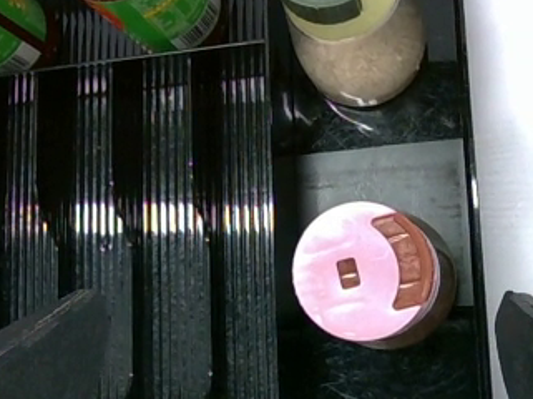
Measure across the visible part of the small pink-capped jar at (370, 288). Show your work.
Real size: about 4.5 cm
Edges: (358, 342), (390, 208)
Size in pixels = sqrt((390 - 358)^2 + (342 - 208)^2) = 138 px
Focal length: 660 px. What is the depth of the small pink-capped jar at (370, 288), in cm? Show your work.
Depth = focal length * real size / size in pixels = 660 * 4.5 / 138 = 21.5 cm
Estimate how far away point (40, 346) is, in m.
0.11
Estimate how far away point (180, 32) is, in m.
0.32
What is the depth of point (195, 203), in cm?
33.7
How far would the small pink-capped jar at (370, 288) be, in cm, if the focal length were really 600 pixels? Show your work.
Depth = focal length * real size / size in pixels = 600 * 4.5 / 138 = 19.6 cm
